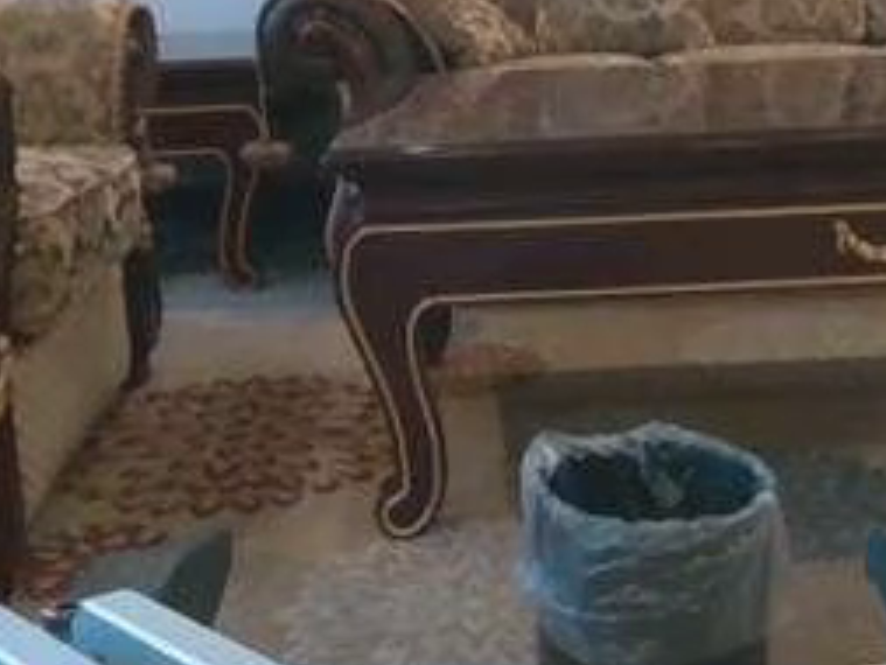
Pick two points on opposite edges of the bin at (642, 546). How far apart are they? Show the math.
Actual size ≈ 22.7 cm
Edges: (523, 546), (782, 546)
Apparent size = 782 - 523 = 259 px
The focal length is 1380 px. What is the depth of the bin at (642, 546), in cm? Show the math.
Distance = focal length · actual size / apparent size = 1380 · 22.7 / 259 = 120.9 cm
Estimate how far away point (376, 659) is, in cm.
148.2
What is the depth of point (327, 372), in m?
2.451
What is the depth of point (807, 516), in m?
1.788
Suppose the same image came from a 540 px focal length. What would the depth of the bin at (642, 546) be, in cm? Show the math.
Distance = focal length · actual size / apparent size = 540 · 22.7 / 259 = 47.3 cm
